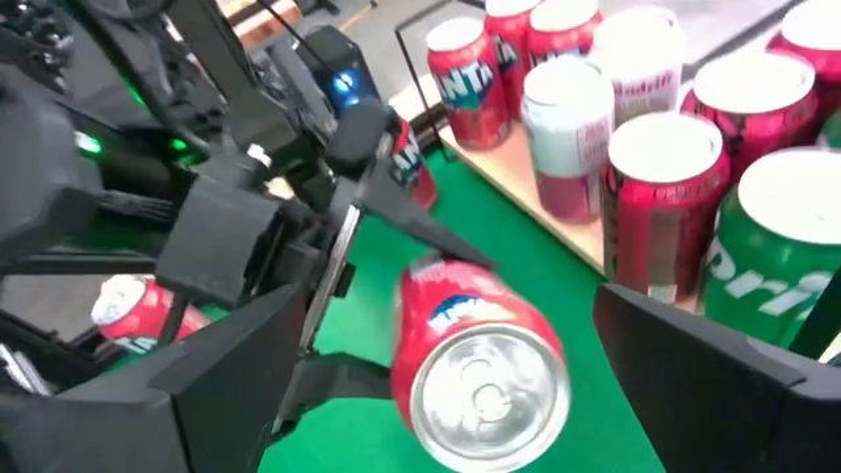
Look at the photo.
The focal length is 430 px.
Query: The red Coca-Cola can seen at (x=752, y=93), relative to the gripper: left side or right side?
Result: right
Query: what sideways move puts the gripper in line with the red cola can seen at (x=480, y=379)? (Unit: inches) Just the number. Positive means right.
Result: 0.4
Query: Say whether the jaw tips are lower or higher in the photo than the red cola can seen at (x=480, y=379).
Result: Higher
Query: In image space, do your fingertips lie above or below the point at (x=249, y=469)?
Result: Above
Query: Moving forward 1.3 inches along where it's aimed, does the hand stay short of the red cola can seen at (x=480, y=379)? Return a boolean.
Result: False
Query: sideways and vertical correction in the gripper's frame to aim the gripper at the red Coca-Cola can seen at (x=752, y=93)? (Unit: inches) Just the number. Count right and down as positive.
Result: [6.8, -1.8]
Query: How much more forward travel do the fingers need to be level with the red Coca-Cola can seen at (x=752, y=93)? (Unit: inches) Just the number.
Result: 5.8
